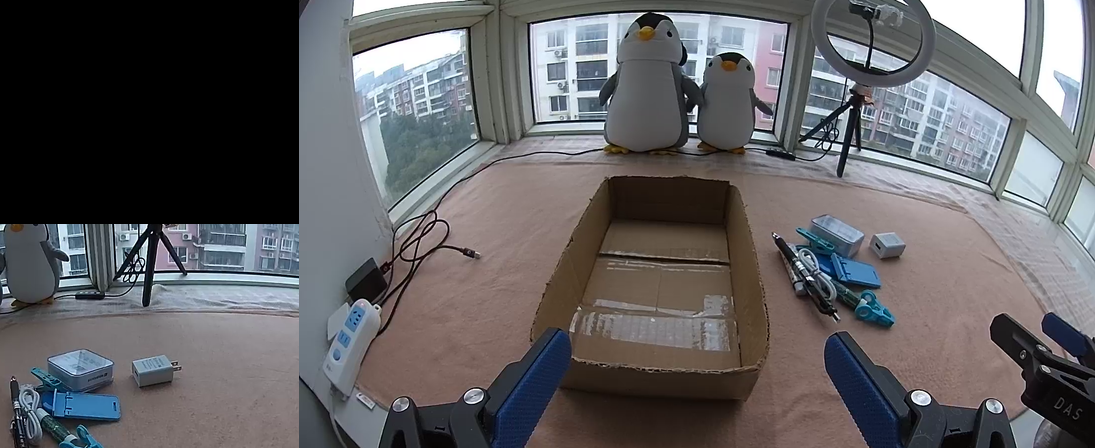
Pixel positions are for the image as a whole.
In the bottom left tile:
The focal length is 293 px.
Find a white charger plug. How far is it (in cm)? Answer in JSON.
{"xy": [154, 370], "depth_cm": 36.8}
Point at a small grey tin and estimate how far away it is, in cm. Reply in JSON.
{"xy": [80, 369], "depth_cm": 35.3}
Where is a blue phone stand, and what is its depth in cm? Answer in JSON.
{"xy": [87, 406], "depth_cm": 33.3}
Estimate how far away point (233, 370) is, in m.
0.40
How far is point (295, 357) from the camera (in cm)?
41.5
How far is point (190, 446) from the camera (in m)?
0.29
